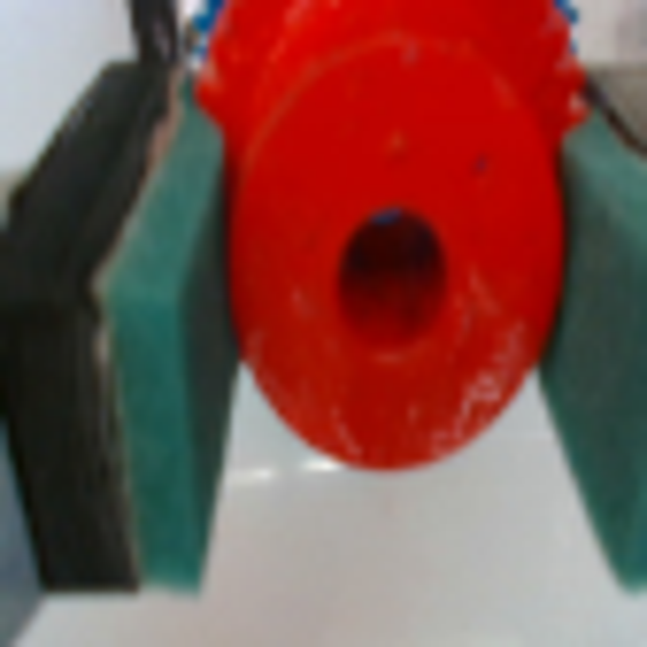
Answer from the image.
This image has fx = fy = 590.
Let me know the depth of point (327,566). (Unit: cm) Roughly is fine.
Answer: 36 centimetres
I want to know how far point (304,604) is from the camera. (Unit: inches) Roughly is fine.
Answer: 15 inches
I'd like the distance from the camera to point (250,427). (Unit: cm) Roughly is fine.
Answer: 33 centimetres
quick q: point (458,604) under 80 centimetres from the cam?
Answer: Yes
